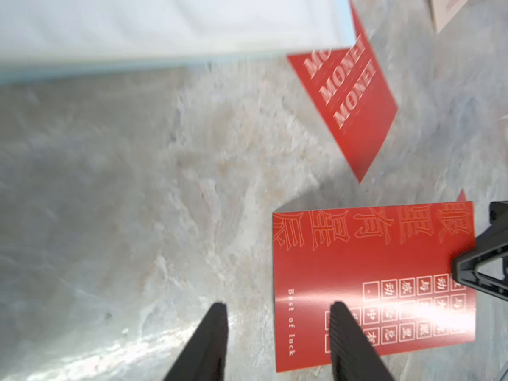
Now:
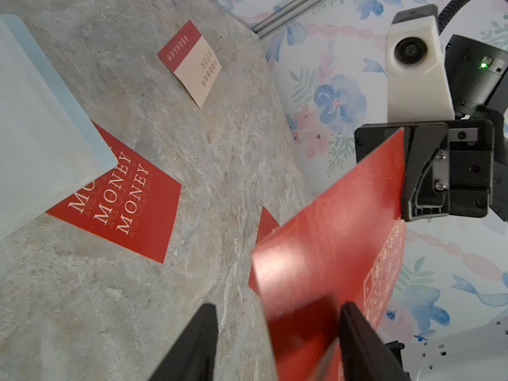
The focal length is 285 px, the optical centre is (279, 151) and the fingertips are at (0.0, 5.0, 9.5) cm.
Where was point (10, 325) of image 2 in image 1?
[232, 150]
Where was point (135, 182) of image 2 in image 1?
[362, 76]
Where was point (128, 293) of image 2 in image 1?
[324, 192]
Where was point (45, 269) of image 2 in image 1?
[270, 114]
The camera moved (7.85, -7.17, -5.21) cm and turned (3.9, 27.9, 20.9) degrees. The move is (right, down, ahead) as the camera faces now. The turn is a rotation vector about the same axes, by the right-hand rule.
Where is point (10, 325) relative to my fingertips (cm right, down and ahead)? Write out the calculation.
Same point in image 1: (232, 150)
Lens distortion: small, but non-square pixels can throw off triangulation
Depth ~ 18.1 cm
Right of the camera ~ -17.2 cm
Down from the camera ~ 10.4 cm
From the fingertips = (right, down, depth) - fingertips = (-17.2, 10.4, 18.1) - (0.0, 5.0, 9.5) = (-17.2, 5.4, 8.6) cm
Between the fingers? no
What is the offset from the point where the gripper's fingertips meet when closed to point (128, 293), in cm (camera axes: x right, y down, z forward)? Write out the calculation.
Same point in image 1: (324, 192)
Lens distortion: small
With the camera's turn undone = (324, 192) rotated by (-3.9, -27.9, -20.9) degrees = (201, 220)
Shift in x = 201 - 128 = 73 px
Pixels from centre = 201 - 279 = -78 px
Depth = (focal length * move right - pixels from centre * move ahead) / shift = (285 * 7.85 - (-78) * (-5.21)) / 73 = (2237.25 - 406.38) / 73 = 1830.87 / 73 = 25.1 cm
Right of the camera ~ -13.3 cm
Down from the camera ~ 11.8 cm
From the fingertips = (right, down, depth) - fingertips = (-13.3, 11.8, 25.1) - (0.0, 5.0, 9.5) = (-13.3, 6.8, 15.6) cm
Between the fingers? no
